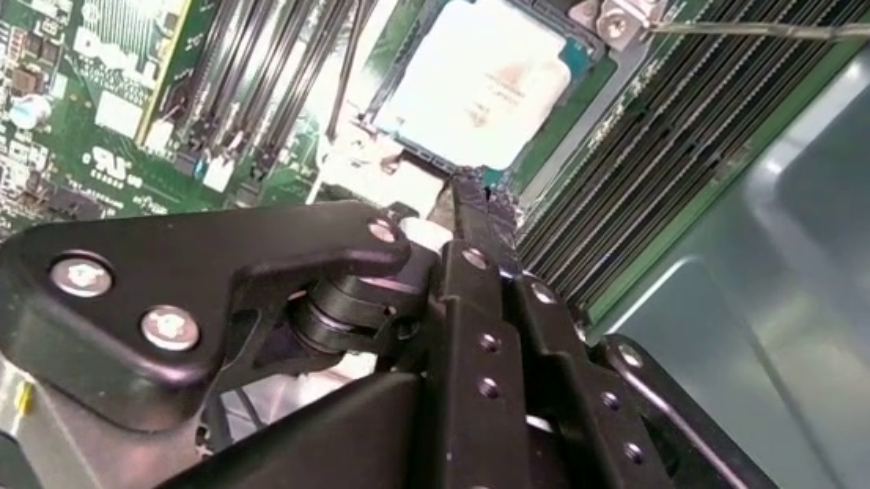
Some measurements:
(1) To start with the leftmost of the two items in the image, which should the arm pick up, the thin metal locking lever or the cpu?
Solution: the cpu
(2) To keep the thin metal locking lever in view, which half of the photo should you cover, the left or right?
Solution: left
